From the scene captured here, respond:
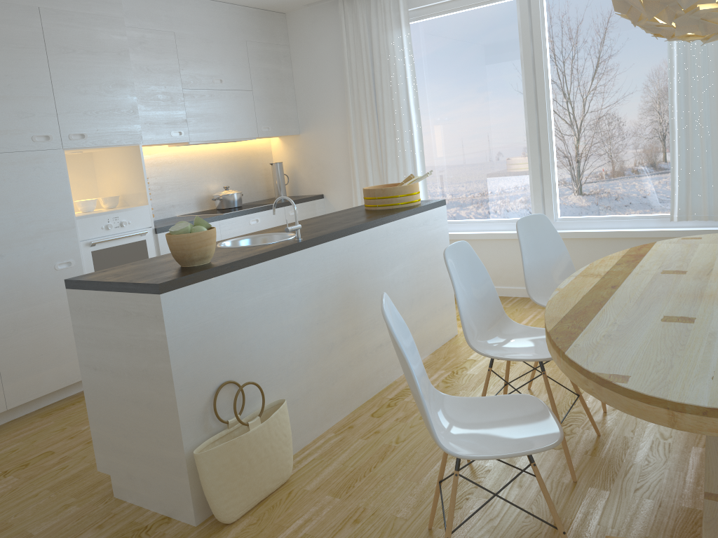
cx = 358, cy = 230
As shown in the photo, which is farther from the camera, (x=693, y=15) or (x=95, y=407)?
(x=95, y=407)

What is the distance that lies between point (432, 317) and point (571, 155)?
5.93ft

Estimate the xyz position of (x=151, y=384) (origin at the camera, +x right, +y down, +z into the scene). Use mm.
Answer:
(-789, 588, 2362)

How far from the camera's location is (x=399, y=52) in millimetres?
5294

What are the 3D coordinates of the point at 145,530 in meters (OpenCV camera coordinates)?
(-0.82, 1.15, 2.37)

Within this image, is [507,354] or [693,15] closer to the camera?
[693,15]

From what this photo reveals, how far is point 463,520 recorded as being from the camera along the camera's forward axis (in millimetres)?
2221

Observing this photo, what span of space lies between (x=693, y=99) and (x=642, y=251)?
5.81 feet

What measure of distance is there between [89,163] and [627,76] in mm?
4000

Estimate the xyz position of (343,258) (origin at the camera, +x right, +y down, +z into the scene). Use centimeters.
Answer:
(-8, 15, 320)

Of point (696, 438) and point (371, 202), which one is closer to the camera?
point (696, 438)

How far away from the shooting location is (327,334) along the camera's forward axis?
3.08 metres

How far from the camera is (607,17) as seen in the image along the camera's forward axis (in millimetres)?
4493

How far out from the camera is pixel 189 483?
92.1 inches

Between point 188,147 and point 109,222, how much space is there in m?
1.47

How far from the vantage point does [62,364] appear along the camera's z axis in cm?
381

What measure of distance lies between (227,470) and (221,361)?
0.41m

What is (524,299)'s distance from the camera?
502 centimetres

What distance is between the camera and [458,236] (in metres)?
5.28

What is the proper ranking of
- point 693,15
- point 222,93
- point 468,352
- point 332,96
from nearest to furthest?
point 693,15 → point 468,352 → point 222,93 → point 332,96

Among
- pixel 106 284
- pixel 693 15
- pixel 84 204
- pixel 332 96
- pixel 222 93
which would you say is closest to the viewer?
pixel 693 15

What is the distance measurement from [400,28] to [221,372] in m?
3.73

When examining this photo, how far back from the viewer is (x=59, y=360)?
3800 mm
